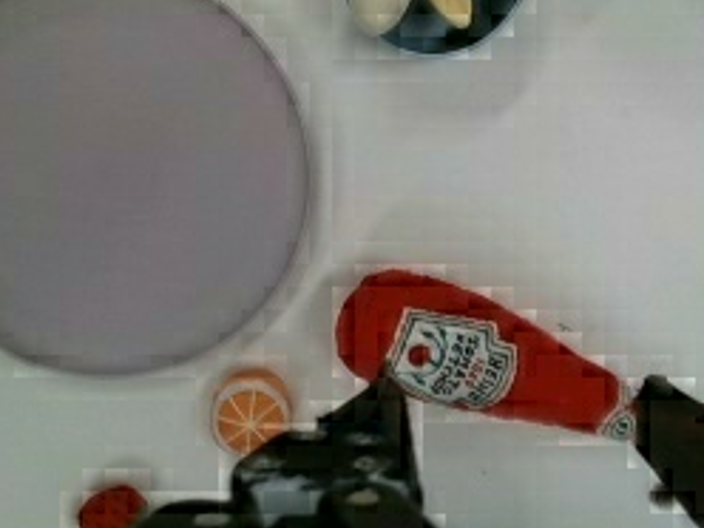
Q1. Find the Ketchup and give the pixel.
A1. column 481, row 364

Q2. Guess how far the point at column 350, row 381 is from the lens. In millimeters, please.
A2. It's roughly 543 millimetres from the lens.

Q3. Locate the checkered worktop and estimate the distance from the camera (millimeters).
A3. I don't see the checkered worktop anywhere in the frame.

Q4. At what distance from the camera does the worktop at column 651, row 166 appear? In millimeters, please.
A4. 549 millimetres or so.

